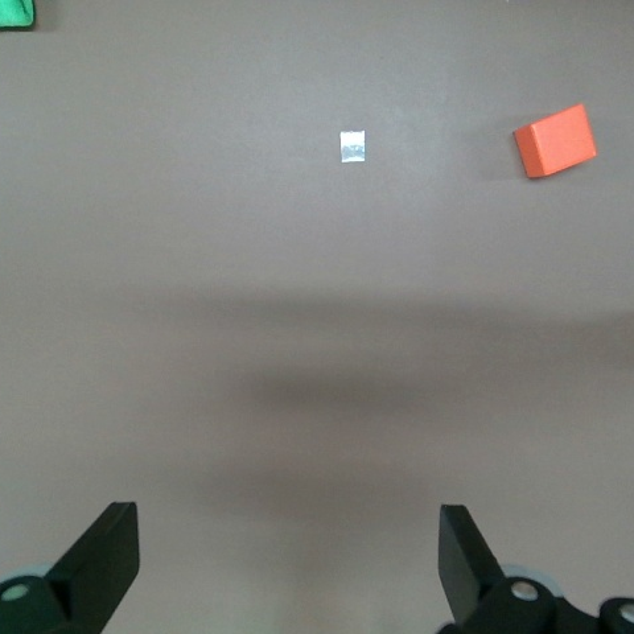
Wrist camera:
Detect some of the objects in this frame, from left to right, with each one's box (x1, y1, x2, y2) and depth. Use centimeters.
silver square sticker: [341, 131, 366, 162], 51.9 cm
orange block: [514, 103, 597, 178], 46.7 cm

